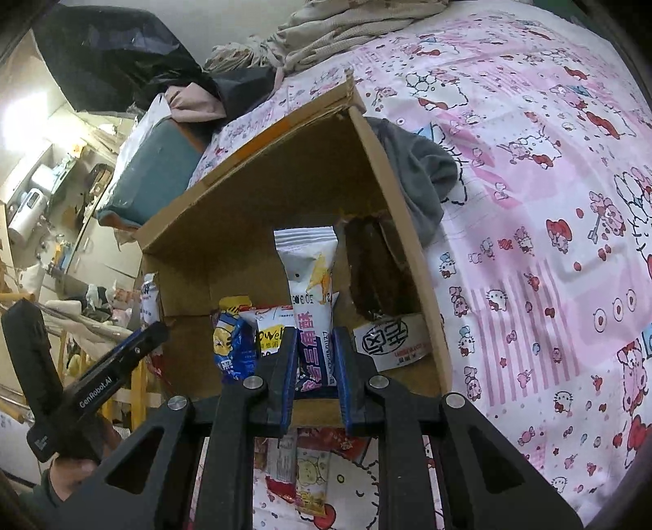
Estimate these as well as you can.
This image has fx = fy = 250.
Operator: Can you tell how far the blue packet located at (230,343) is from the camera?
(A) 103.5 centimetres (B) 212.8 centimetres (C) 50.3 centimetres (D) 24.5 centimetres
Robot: (D) 24.5 centimetres
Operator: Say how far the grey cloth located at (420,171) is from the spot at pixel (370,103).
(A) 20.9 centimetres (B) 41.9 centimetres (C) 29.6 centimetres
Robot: (A) 20.9 centimetres
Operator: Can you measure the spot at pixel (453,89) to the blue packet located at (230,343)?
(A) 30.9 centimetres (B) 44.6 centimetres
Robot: (B) 44.6 centimetres
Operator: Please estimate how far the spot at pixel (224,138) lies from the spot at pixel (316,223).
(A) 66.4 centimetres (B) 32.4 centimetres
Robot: (A) 66.4 centimetres
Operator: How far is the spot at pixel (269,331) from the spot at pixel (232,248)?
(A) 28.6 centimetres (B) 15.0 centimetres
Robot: (B) 15.0 centimetres
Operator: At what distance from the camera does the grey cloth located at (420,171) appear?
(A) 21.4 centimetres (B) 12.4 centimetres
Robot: (A) 21.4 centimetres
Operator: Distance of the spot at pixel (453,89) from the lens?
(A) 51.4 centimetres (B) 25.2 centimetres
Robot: (B) 25.2 centimetres
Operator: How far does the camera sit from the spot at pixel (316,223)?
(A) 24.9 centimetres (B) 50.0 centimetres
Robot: (A) 24.9 centimetres
